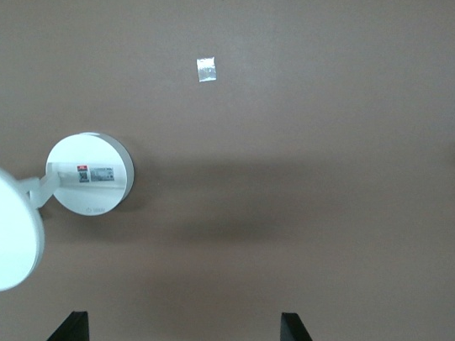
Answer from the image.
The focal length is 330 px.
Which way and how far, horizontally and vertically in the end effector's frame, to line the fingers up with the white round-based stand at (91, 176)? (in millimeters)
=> Left: 155 millimeters, up: 64 millimeters
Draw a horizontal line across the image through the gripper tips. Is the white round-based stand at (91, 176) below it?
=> No
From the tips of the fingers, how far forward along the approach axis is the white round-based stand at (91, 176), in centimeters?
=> Roughly 31.0 centimeters
